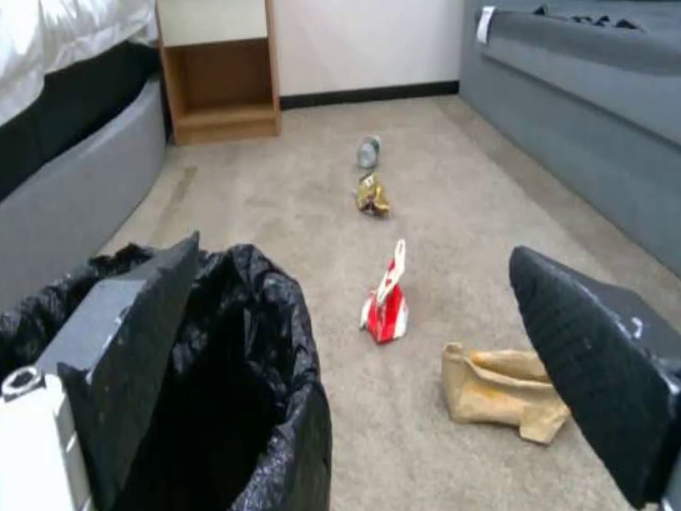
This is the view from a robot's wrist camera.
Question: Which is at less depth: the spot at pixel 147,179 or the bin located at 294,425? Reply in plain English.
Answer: The bin located at 294,425, by the look of it.

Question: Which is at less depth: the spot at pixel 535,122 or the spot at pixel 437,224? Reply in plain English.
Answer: The spot at pixel 437,224, by the look of it.

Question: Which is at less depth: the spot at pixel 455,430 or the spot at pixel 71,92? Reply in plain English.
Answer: The spot at pixel 455,430, by the look of it.

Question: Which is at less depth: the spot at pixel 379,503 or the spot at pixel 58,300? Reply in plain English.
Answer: The spot at pixel 58,300, by the look of it.

